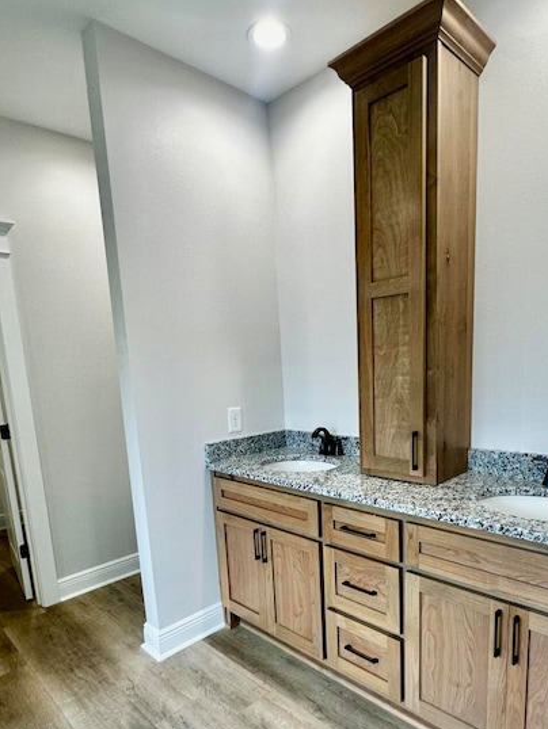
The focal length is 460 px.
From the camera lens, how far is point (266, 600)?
1989 mm

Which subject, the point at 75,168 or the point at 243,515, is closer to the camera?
the point at 243,515

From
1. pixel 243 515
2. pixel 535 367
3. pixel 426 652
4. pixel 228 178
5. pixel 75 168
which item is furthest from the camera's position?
pixel 75 168

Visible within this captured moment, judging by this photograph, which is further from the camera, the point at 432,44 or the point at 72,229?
the point at 72,229

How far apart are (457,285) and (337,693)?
1737mm

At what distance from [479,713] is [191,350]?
74.2 inches

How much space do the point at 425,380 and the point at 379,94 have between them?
1.06 meters

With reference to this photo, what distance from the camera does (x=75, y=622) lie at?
2.43 m

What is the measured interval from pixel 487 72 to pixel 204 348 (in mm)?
1595

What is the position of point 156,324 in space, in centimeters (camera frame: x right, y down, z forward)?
(-52, -15, 218)

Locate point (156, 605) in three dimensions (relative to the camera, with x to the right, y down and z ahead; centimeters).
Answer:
(-56, 117, 207)

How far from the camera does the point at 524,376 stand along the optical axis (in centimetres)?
172

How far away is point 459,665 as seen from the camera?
131 centimetres

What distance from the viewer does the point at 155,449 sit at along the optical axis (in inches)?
83.9

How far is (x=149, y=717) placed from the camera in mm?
1660

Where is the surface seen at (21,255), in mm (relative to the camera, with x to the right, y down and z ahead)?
(-1388, -557, 2791)

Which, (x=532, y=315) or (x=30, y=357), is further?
(x=30, y=357)

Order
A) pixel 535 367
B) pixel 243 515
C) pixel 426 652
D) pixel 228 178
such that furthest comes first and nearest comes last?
pixel 228 178 → pixel 243 515 → pixel 535 367 → pixel 426 652

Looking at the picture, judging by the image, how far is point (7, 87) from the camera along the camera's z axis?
8.46 ft

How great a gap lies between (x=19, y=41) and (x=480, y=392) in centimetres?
241

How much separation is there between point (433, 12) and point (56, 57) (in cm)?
165

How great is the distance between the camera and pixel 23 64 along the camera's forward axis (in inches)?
95.0

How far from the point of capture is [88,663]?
2.05 m
